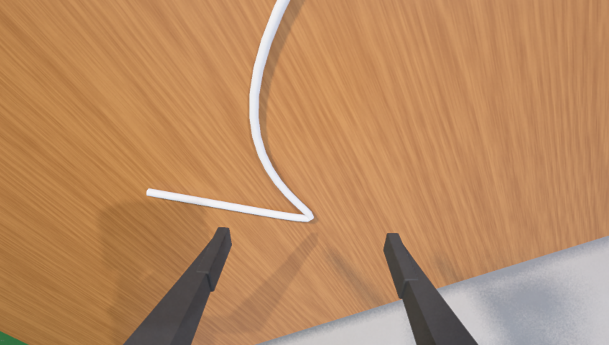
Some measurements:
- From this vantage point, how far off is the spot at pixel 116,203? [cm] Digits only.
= 17.5
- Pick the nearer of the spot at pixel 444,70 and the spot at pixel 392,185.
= spot at pixel 444,70
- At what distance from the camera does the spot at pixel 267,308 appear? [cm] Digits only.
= 23.4
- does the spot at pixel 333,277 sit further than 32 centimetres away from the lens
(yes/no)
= No.
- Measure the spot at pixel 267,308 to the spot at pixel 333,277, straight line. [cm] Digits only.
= 7.4
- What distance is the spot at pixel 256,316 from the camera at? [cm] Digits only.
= 24.1
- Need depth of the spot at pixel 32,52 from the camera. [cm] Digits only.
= 12.8
